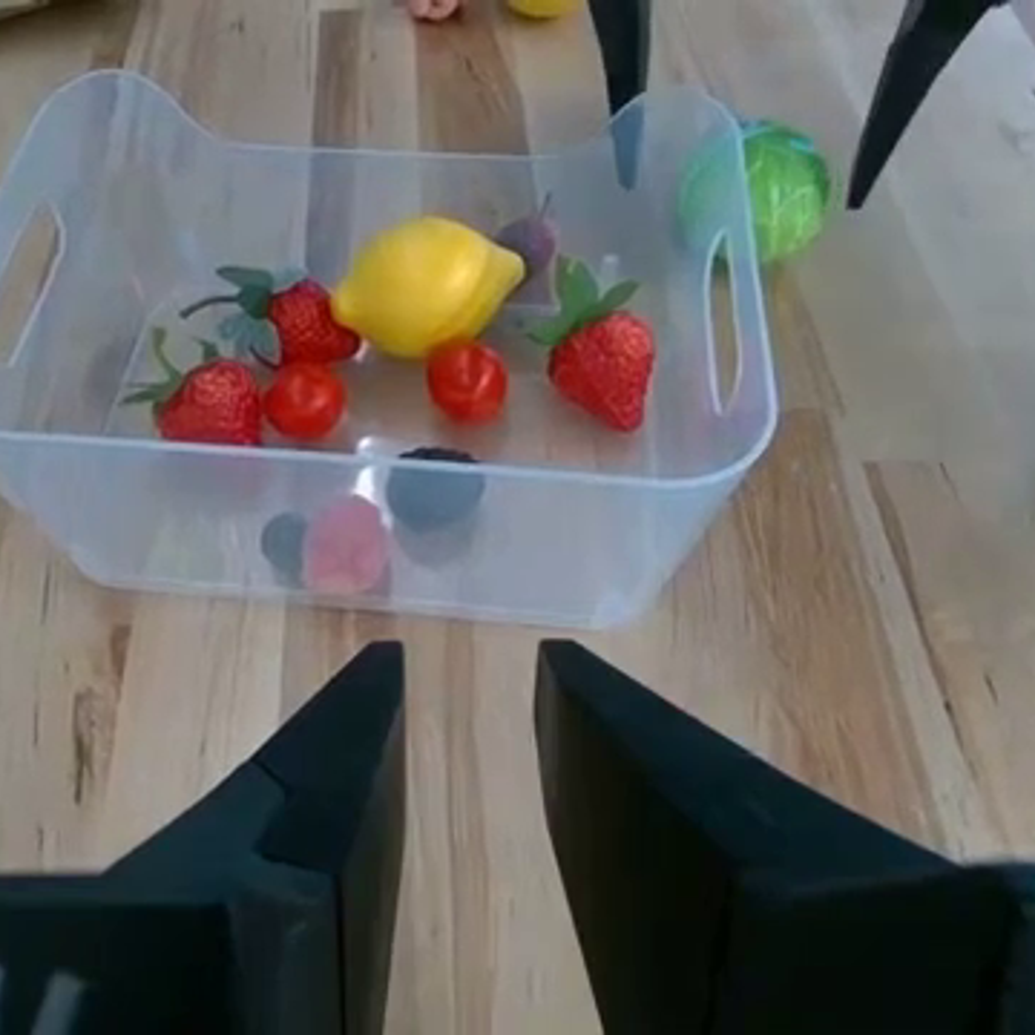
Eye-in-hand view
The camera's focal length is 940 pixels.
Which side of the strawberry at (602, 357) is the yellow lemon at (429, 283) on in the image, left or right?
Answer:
Left.
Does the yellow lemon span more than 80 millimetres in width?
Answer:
Nope.
